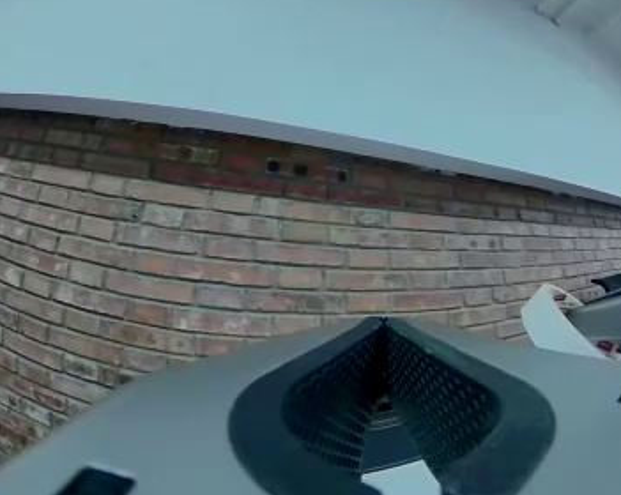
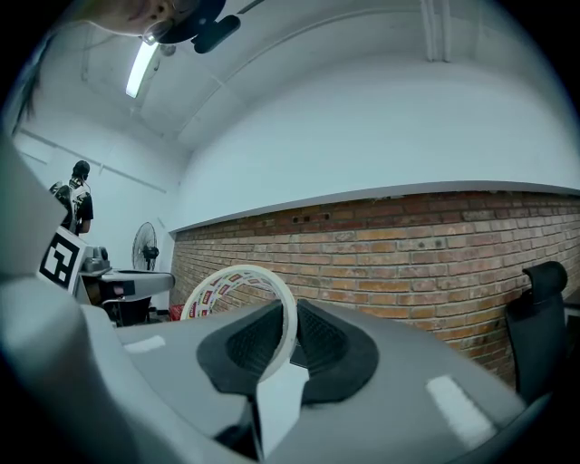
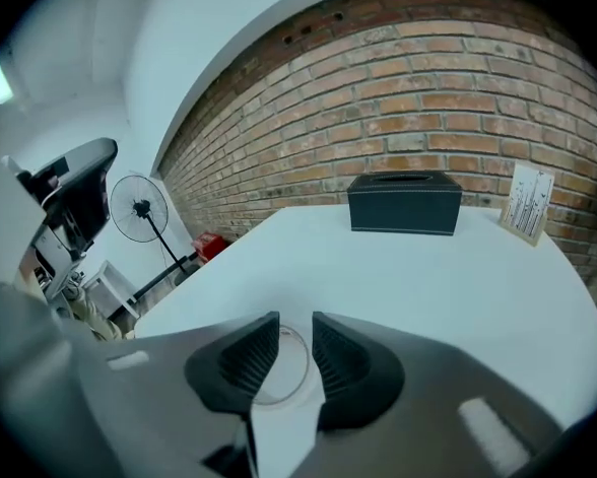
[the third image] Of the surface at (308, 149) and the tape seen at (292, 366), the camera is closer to the tape seen at (292, 366).
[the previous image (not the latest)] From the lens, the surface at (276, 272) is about 84.5 centimetres away.
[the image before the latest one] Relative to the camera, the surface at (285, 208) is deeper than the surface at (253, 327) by 78.2 centimetres.
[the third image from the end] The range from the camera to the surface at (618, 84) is 101.6 centimetres.
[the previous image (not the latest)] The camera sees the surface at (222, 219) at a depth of 114.9 centimetres.
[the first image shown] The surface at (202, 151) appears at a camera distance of 75.0 centimetres.
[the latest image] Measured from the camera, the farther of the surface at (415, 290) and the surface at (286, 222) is the surface at (286, 222).
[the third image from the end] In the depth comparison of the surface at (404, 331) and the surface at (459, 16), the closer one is the surface at (404, 331).
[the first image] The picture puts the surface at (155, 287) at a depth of 69.9 centimetres.
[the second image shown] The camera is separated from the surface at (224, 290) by 12.9 centimetres.
